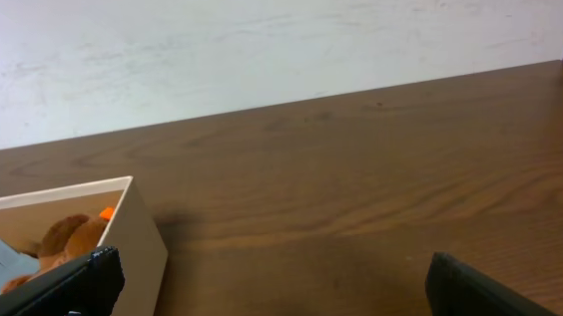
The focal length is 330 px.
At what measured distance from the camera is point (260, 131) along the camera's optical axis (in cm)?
54.0

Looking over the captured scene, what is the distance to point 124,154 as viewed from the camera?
531 mm

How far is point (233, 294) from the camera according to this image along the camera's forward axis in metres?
0.284

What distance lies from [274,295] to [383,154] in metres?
0.247

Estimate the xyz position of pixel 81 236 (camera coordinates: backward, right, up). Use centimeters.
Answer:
(-23.6, -15.0, -5.9)

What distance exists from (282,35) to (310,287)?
0.422 m

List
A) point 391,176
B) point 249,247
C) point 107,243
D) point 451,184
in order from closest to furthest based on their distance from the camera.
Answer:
point 107,243 < point 249,247 < point 451,184 < point 391,176

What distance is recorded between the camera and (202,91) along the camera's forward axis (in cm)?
58.7

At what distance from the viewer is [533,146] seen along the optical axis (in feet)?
1.350

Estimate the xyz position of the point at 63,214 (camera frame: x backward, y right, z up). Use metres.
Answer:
(-0.284, -0.198, -0.052)

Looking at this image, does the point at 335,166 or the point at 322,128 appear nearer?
the point at 335,166

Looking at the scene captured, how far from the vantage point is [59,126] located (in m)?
0.597

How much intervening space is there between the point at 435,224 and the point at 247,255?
0.189 m

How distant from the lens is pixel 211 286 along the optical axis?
29.4 centimetres

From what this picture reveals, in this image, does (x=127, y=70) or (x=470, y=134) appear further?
(x=127, y=70)

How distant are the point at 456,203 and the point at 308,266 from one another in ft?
0.565

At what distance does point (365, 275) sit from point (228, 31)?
0.434 meters

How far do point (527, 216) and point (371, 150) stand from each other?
0.614 feet

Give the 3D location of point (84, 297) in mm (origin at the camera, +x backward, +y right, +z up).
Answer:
(-77, -48, -34)

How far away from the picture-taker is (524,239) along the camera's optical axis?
0.970 ft

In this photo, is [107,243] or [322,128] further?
[322,128]

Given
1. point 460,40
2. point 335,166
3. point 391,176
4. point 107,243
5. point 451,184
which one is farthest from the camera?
point 460,40

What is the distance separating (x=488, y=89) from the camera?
0.565m
